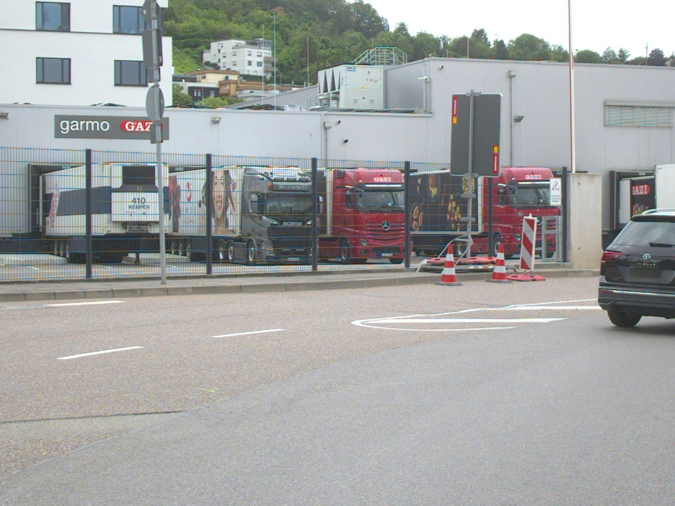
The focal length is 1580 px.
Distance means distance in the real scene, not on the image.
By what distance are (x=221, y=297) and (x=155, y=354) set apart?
25.8 ft

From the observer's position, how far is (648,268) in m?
20.1

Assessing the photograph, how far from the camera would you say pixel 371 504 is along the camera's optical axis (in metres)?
8.62

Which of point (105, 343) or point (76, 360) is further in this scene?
point (105, 343)

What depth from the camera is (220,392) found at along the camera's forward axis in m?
13.2

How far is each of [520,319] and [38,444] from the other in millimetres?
12430

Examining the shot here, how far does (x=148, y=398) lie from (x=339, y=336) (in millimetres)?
6025

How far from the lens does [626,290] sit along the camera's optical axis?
20290mm

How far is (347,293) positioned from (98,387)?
12.8m

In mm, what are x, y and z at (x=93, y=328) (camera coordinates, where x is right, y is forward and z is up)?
(-2856, 18473, -879)

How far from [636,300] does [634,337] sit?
52cm

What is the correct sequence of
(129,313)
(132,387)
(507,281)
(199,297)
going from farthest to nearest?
(507,281), (199,297), (129,313), (132,387)

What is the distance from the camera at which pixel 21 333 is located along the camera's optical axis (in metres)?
17.5

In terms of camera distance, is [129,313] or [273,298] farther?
[273,298]

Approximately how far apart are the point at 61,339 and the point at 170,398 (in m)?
4.59

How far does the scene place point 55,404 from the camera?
1211cm

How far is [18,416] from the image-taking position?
1150 cm

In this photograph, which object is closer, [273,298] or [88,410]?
[88,410]

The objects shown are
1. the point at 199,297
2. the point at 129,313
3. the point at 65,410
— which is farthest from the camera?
the point at 199,297

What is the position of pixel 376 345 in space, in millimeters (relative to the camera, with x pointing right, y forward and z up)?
(437, 17792, -1032)

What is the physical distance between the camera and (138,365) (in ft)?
48.8

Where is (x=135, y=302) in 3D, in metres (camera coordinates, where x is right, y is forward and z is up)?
(-2.89, 22.53, -0.71)

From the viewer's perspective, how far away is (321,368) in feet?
49.7
